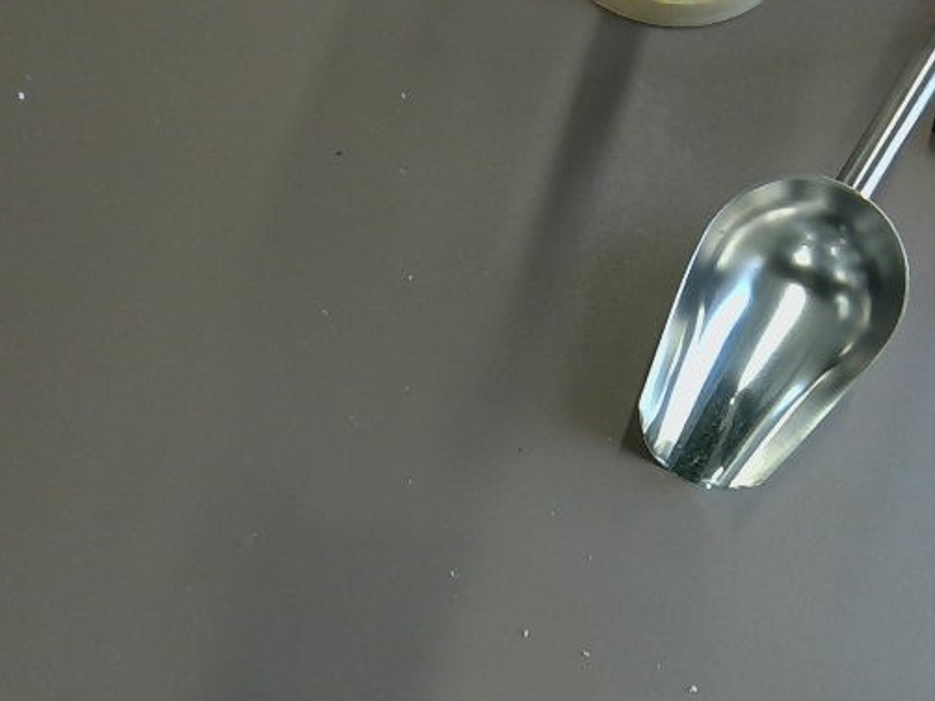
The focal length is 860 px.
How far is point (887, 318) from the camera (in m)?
0.387
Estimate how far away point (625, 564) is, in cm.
39.8
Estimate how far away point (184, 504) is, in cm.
38.1
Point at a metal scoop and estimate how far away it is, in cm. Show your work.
Pixel: (776, 335)
Edge pixels: (744, 192), (898, 320)
Size in pixels = √((898 − 744)² + (320 − 192)²) = 200 px
Physical size ≈ 9.0 cm
Depth = focal length × physical size / size in pixels = 860 × 9.0 / 200 = 38.7 cm
